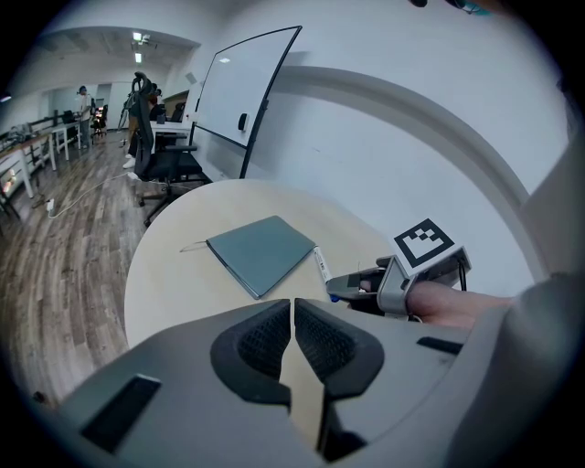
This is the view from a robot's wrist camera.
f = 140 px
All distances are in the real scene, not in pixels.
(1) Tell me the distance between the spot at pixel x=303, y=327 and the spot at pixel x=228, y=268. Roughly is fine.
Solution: Taking depth into account, the spot at pixel x=303, y=327 and the spot at pixel x=228, y=268 are 18 cm apart.
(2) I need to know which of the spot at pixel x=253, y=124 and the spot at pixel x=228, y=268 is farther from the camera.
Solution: From the camera's viewpoint, the farther of the spot at pixel x=253, y=124 and the spot at pixel x=228, y=268 is the spot at pixel x=253, y=124.
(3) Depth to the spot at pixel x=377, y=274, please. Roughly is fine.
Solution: In camera coordinates, the spot at pixel x=377, y=274 has a depth of 15 cm.
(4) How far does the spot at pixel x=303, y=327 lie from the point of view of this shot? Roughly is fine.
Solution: The spot at pixel x=303, y=327 is at a depth of 9 cm.
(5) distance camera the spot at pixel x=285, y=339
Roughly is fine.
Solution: The z-distance from the camera to the spot at pixel x=285, y=339 is 9 cm.
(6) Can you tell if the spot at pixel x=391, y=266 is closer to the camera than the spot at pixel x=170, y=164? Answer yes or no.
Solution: Yes.
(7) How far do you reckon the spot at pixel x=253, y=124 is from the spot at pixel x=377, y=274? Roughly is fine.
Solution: Straight-line distance, the spot at pixel x=253, y=124 to the spot at pixel x=377, y=274: 98 cm.
